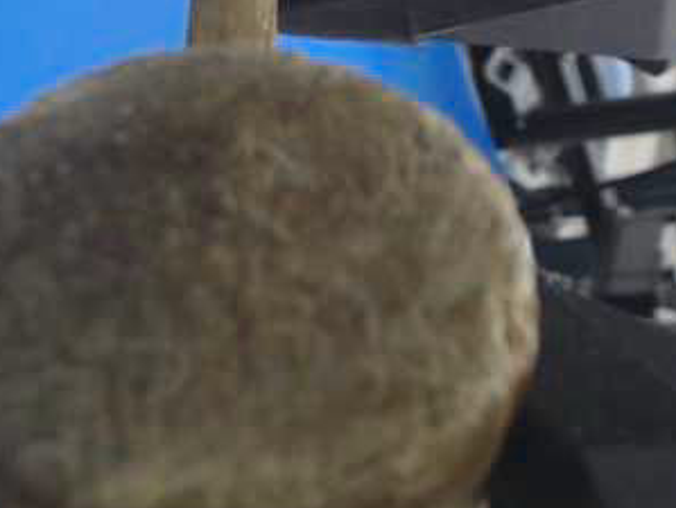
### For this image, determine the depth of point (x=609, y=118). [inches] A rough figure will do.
32 in

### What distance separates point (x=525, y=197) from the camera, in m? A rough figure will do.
0.86 m

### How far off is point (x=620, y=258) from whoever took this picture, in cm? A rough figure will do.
90 cm

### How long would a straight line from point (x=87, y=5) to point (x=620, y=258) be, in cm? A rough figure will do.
50 cm

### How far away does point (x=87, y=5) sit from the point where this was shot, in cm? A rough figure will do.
48 cm

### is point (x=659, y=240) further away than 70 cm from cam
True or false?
true

